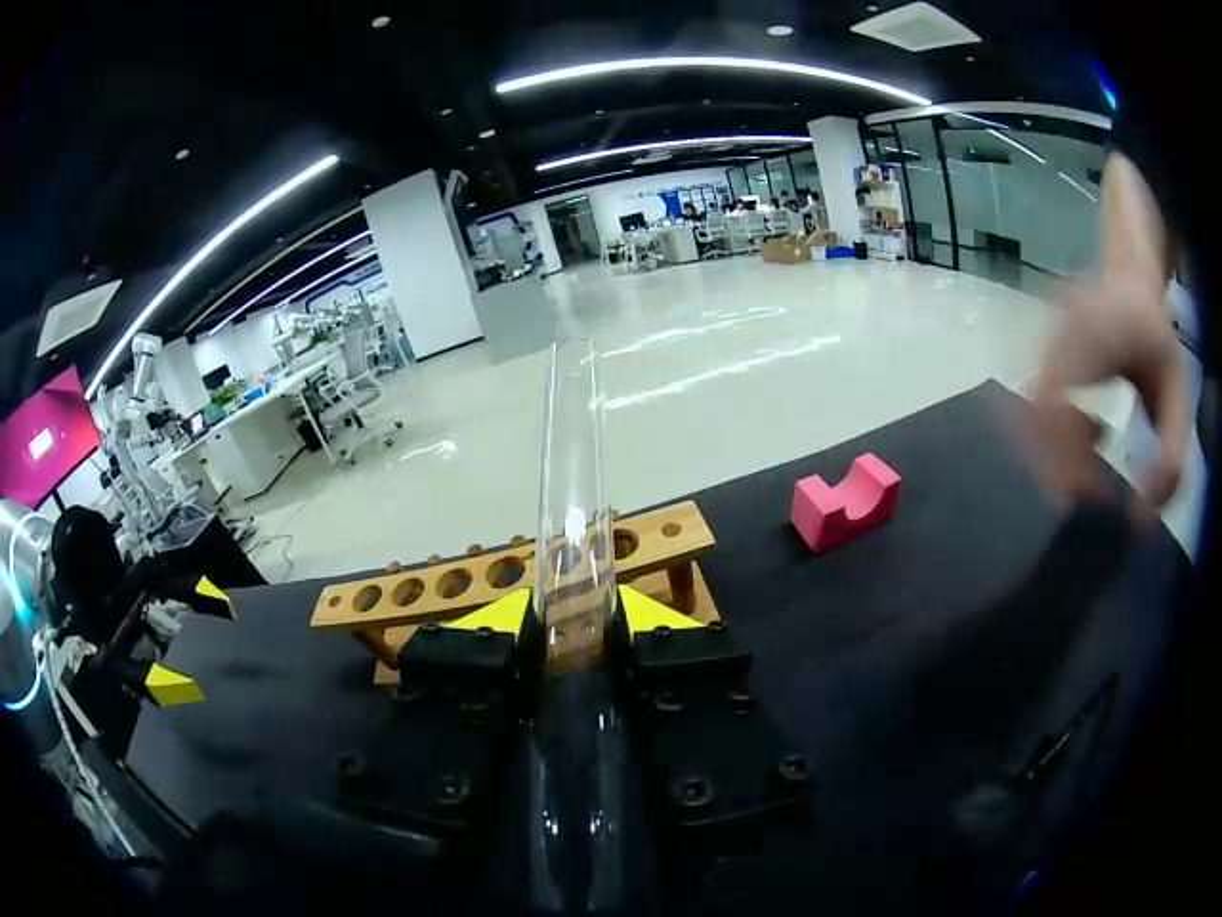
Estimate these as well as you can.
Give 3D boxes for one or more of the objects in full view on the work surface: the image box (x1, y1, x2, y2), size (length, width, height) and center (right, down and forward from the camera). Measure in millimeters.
pink block: [790, 453, 901, 552]; [88, 37, 38]; [175, 38, 260] mm

